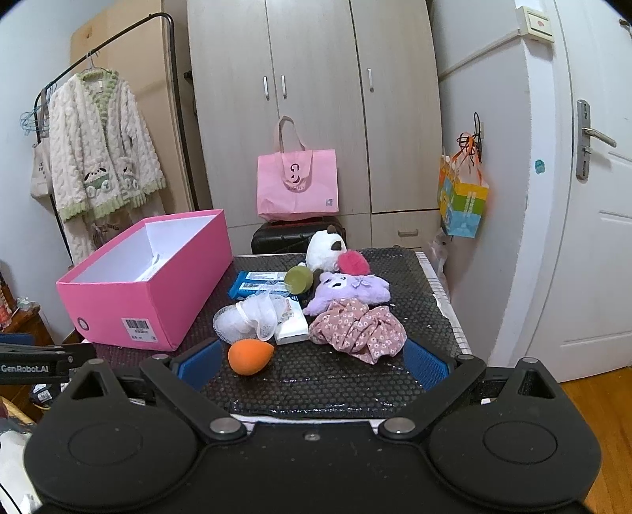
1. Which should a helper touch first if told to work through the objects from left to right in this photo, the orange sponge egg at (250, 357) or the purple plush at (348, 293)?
the orange sponge egg
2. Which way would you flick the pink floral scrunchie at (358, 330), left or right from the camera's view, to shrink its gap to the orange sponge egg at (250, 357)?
left
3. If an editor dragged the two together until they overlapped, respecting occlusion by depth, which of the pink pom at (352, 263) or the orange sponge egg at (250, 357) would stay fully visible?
the orange sponge egg
